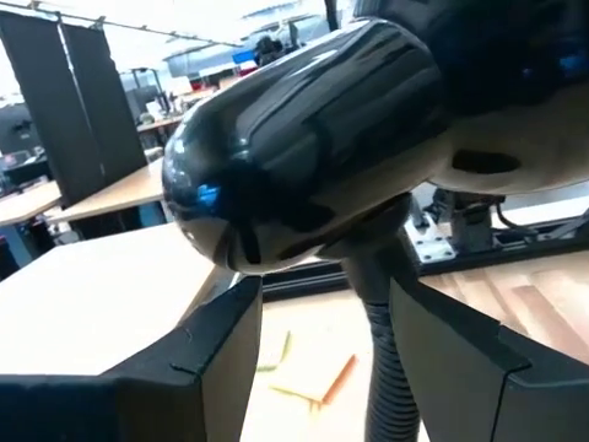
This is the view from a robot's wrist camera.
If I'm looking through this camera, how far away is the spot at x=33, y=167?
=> It's about 3.252 metres away.
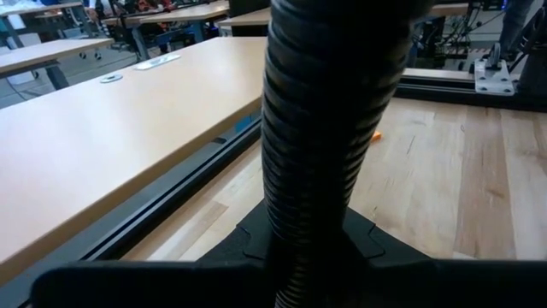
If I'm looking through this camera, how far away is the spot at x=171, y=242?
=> It's about 0.247 metres away.
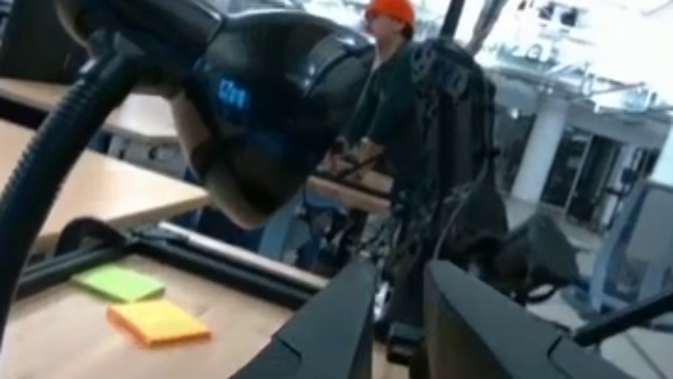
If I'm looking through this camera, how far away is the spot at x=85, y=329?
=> It's about 0.562 metres away.
